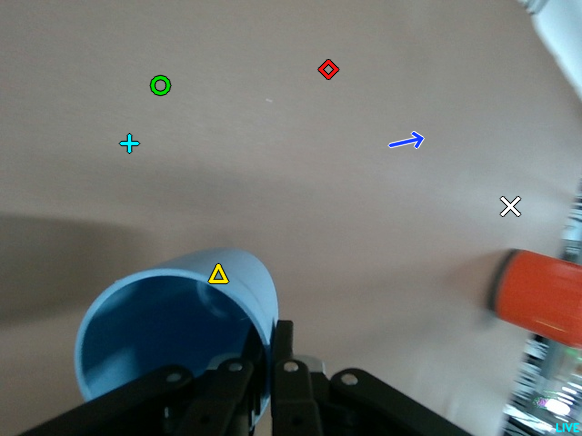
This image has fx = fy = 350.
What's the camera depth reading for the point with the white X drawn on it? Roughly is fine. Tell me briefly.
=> That's 79 cm.
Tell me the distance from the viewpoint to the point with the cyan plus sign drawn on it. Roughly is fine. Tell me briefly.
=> Somewhere near 26 cm.
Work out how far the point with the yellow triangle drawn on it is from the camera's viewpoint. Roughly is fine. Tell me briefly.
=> About 13 cm from the camera.
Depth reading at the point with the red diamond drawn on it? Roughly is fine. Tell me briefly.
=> About 36 cm from the camera.
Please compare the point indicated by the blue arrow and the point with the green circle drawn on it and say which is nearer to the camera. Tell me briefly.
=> The point with the green circle drawn on it is closer to the camera.
